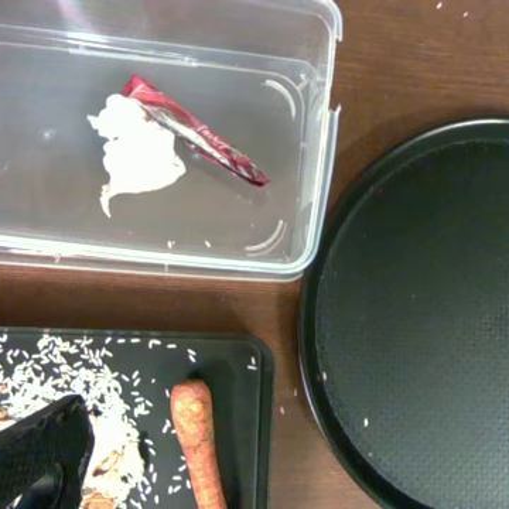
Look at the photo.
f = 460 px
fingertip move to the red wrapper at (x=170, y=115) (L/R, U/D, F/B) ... Left: 11.3 centimeters, up: 1.4 centimeters and forward: 29.1 centimeters
